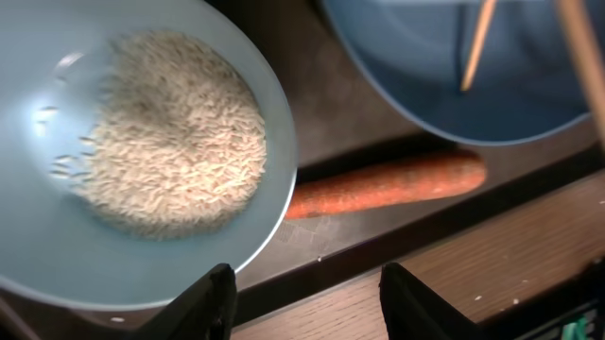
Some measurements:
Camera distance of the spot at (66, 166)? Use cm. 14.0 centimeters from the camera.
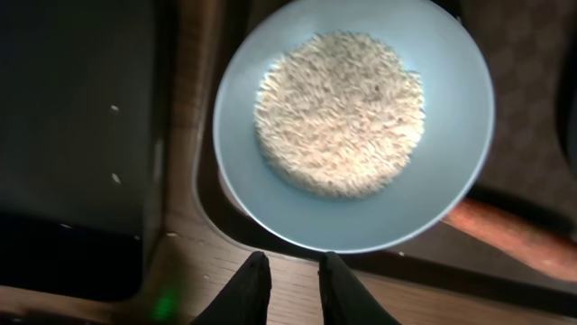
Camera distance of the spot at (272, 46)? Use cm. 14.8 centimeters from the camera.
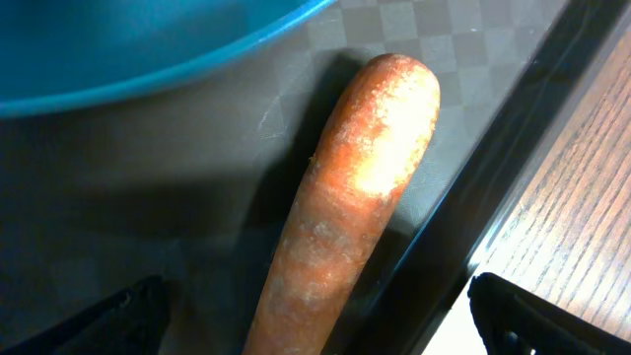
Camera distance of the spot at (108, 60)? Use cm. 9.1 centimeters from the camera.
